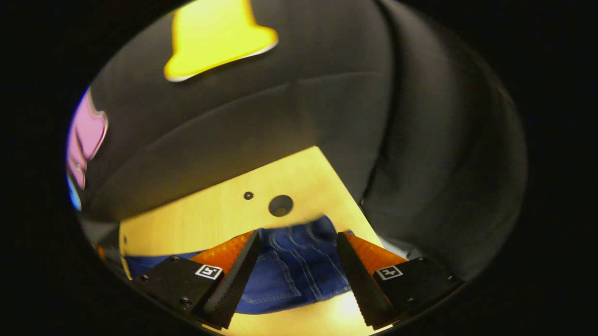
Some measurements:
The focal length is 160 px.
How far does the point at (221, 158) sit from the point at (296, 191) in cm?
16.9 cm
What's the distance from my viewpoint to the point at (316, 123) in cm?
30.2 cm
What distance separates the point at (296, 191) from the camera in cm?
31.1 cm
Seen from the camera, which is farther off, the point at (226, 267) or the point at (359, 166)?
The point at (359, 166)
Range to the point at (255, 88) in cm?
18.8 cm
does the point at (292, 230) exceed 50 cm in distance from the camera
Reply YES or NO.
NO
